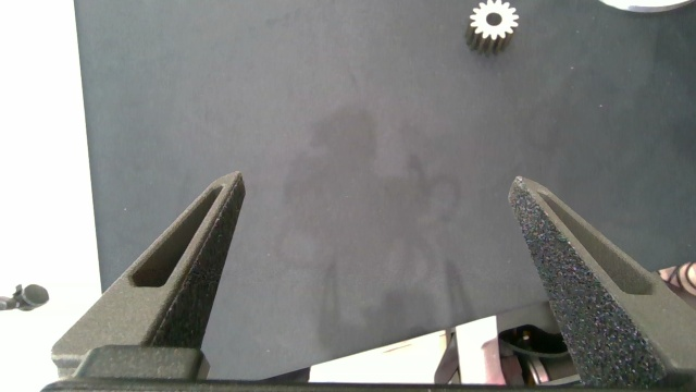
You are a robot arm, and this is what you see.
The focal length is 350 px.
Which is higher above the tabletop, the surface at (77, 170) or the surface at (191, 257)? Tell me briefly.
Of the surface at (77, 170) and the surface at (191, 257), the surface at (191, 257) is higher.

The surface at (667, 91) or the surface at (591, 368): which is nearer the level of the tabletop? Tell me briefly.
Of the surface at (667, 91) and the surface at (591, 368), the surface at (667, 91) is lower.

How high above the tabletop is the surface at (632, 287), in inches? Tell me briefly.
Measured up from the tabletop, the surface at (632, 287) is at 9.0 inches.

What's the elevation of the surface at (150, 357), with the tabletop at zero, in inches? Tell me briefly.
Relative to the tabletop, the height of the surface at (150, 357) is 10.2 inches.

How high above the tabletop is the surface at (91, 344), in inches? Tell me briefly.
The surface at (91, 344) is 10.2 inches above the tabletop.

